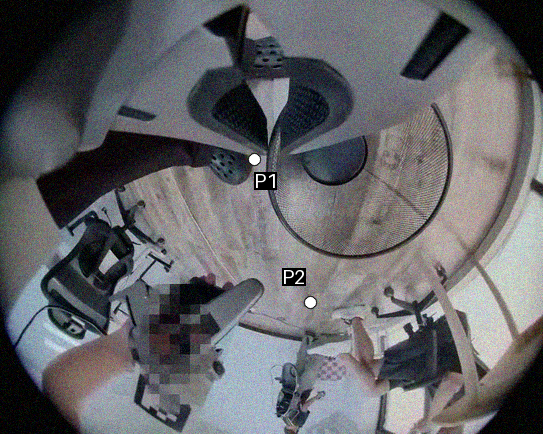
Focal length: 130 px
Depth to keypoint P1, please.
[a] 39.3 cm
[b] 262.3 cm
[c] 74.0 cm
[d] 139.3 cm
a
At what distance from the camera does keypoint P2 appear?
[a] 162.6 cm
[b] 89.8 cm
b
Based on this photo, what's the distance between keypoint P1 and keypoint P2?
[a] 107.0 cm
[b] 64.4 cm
a
